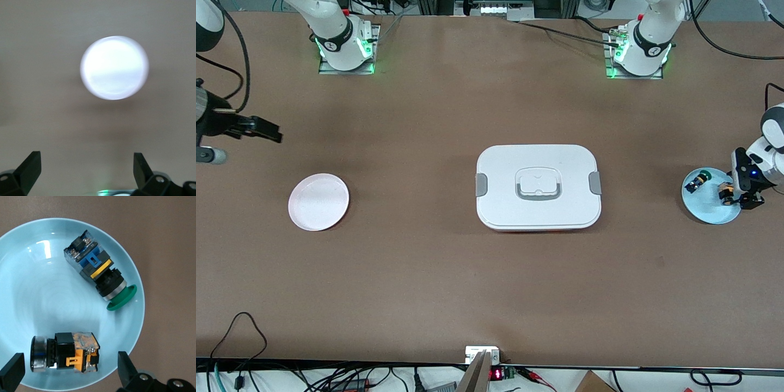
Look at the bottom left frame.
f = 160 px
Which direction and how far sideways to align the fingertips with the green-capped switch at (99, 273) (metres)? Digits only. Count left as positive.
-0.026

